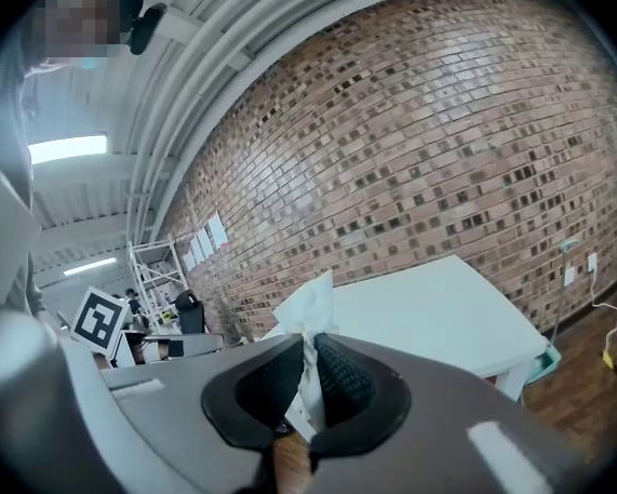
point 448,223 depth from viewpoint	0.586 m
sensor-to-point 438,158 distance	0.556 m
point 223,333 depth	1.745 m
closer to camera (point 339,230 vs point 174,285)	Point 339,230
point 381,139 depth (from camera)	0.656 m
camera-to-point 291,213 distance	0.965 m
